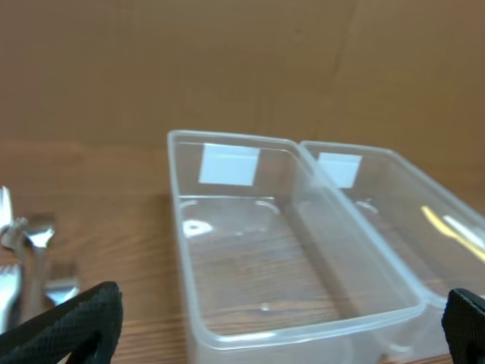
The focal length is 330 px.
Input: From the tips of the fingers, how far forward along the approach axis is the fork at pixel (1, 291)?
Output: 5.5 inches.
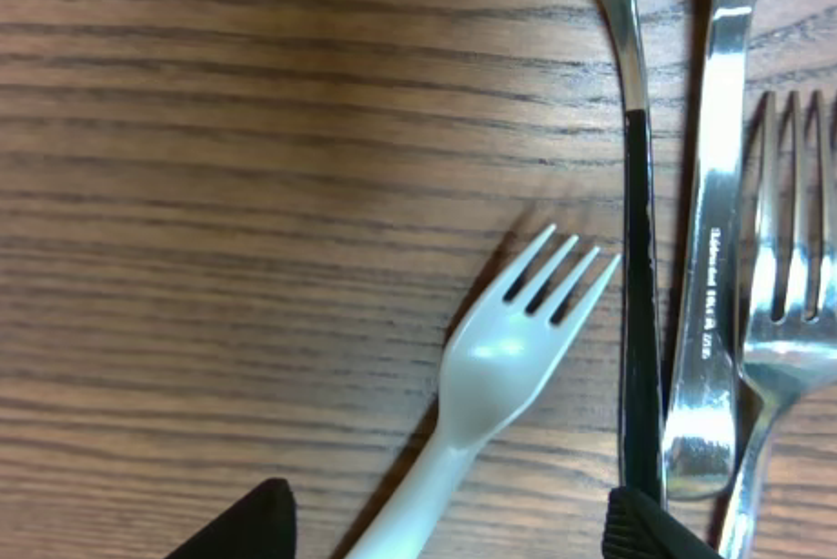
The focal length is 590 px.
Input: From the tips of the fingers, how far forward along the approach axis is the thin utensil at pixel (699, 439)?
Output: 1.7 inches.
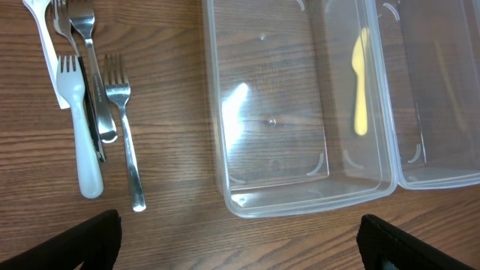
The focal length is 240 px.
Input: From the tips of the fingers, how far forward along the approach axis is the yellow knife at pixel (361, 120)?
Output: 8.0 inches.
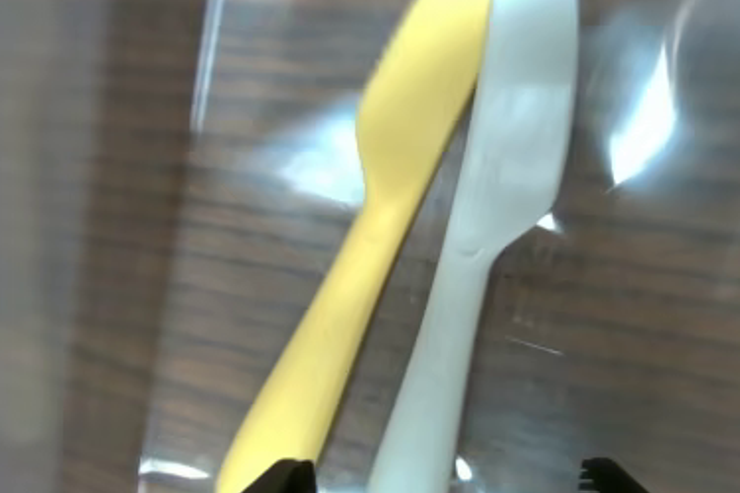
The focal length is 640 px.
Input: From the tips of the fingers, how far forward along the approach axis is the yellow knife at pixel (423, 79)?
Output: 2.9 inches.
